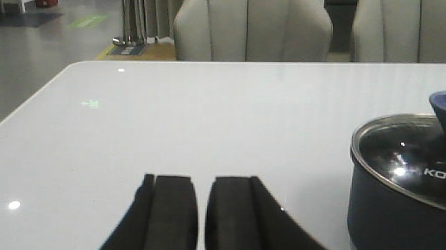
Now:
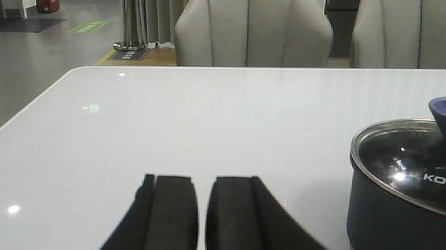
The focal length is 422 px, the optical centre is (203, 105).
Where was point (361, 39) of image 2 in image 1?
[360, 33]
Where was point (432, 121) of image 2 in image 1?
[432, 115]
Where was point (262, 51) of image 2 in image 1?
[262, 45]
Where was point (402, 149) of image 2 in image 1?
[402, 144]
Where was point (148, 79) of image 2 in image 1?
[148, 74]
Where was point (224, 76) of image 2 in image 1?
[224, 70]
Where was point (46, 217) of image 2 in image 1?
[46, 213]
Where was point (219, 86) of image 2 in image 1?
[219, 81]
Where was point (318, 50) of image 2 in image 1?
[318, 44]
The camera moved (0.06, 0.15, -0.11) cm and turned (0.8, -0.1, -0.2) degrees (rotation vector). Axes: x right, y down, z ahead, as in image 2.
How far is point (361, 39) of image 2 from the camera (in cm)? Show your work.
Match in image 1: (360, 33)
Lens distortion: small
Without the rotation = (360, 33) rotated by (-0.8, 0.1, 0.2) degrees = (361, 40)
Shift in y = 40 − 39 = 1 px, too small to triangulate
Estimated depth ≈ 124.7 cm
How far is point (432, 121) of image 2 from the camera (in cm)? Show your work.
Match in image 1: (432, 115)
Lens distortion: small
Without the rotation = (432, 115) rotated by (-0.8, 0.1, 0.2) degrees = (433, 122)
Shift in x = 433 − 432 = 1 px, too small to triangulate
Estimated depth ≈ 42.7 cm
